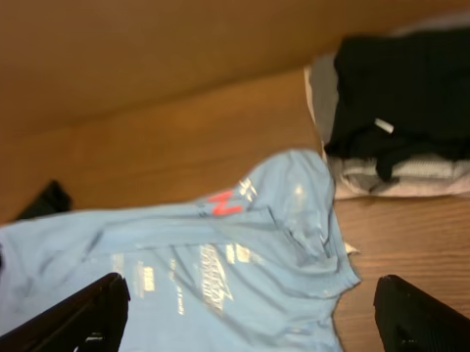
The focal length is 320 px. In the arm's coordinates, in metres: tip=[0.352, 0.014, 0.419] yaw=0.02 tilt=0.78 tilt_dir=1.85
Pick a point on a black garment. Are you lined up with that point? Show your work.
Black garment: pixel (420, 83)
Spot straight below the gripper: (321, 282)
Offset right in the image ≈ 0.151 m
Offset up in the image ≈ 0.249 m
Image right, in the arm's axes = (cos(yaw), sin(yaw)) = (cos(0.02), sin(0.02)) = (1.000, 0.020)
Image up, in the arm's axes = (-sin(yaw), cos(yaw)) = (-0.020, 1.000)
Move = offset right * image right + offset up * image up = 0.151 * (1.000, 0.020) + 0.249 * (-0.020, 1.000) = (0.146, 0.252) m
Goal = tip + move = (0.352, 0.014) + (0.146, 0.252) = (0.498, 0.266) m
Distance to move = sqrt(0.146^2 + 0.252^2) = 0.291 m
Lined up (within 0.02 m)? 0.291 >= 0.02, so no
